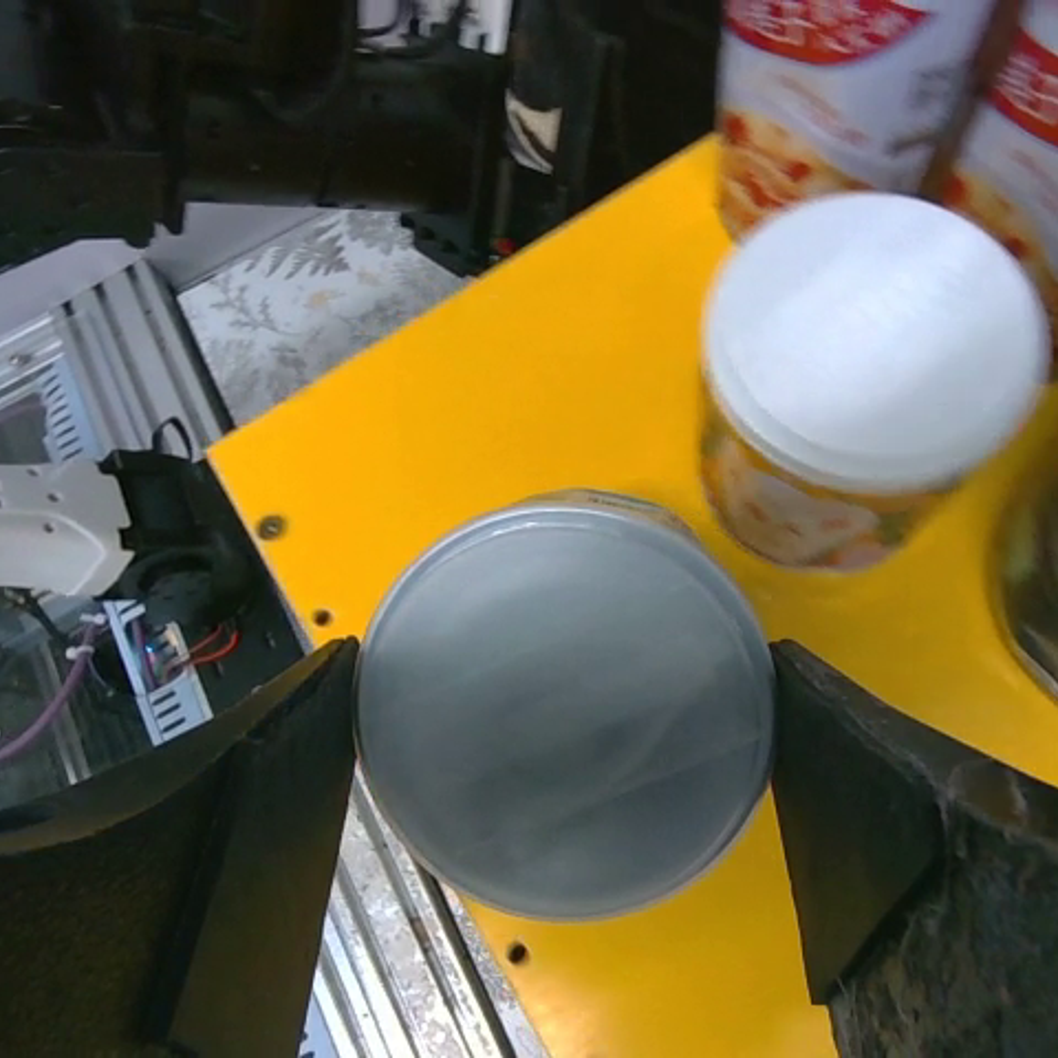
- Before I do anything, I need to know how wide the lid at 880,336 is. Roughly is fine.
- About 7 centimetres, judging by the image.
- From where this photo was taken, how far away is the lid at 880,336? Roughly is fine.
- I'd say 17 centimetres.
